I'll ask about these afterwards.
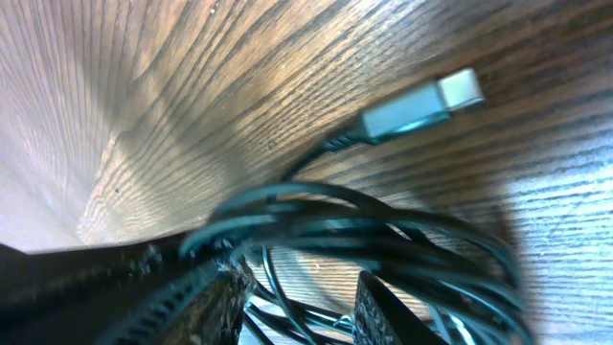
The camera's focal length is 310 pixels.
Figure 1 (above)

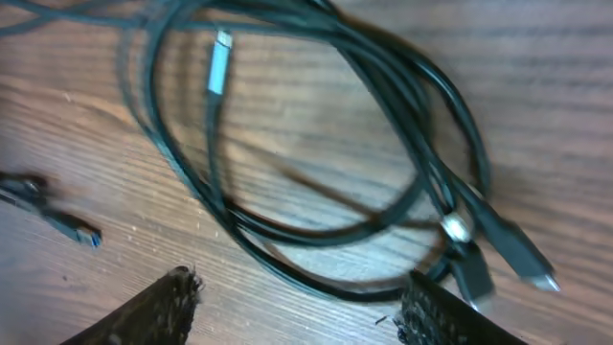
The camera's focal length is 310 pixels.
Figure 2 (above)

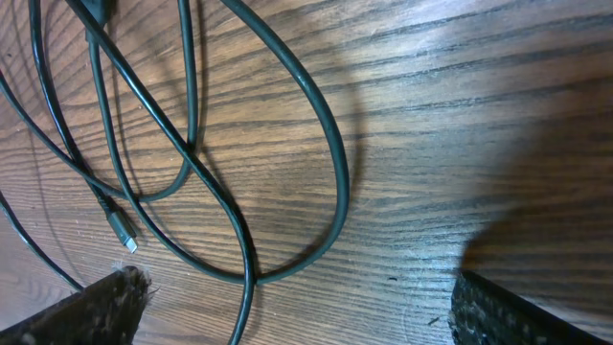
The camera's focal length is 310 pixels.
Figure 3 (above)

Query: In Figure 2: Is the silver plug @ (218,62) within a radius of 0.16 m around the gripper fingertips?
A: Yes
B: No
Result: A
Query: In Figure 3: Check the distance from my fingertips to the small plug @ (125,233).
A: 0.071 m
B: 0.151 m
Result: B
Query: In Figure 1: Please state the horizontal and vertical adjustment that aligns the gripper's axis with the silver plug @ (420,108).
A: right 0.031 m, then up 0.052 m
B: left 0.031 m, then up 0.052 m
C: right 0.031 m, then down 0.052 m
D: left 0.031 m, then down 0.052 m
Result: A
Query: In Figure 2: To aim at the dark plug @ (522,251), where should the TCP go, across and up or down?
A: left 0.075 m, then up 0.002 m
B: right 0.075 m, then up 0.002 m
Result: B
